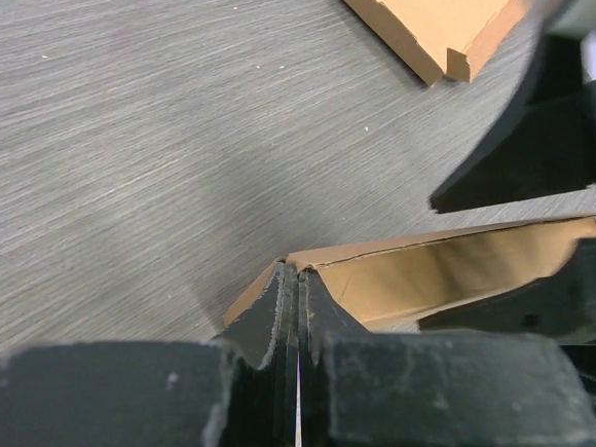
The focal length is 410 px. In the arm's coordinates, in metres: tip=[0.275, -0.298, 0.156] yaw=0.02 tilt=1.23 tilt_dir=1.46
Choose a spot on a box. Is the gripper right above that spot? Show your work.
Box: at (445, 26)
Where the gripper would land: (224, 318)
Offset right in the image: about 0.218 m
Offset up in the image: about 0.322 m
Image right, in the arm's axes = (cos(yaw), sin(yaw)) = (cos(0.02), sin(0.02)) = (1.000, 0.020)
Image up, in the arm's axes = (-sin(yaw), cos(yaw)) = (-0.020, 1.000)
Move = offset right * image right + offset up * image up = 0.218 * (1.000, 0.020) + 0.322 * (-0.020, 1.000) = (0.212, 0.326) m
New position = tip + move = (0.275, -0.298) + (0.212, 0.326) = (0.487, 0.028) m
Distance to move = sqrt(0.212^2 + 0.326^2) = 0.389 m
Lined up (within 0.02 m)? 0.389 >= 0.02, so no
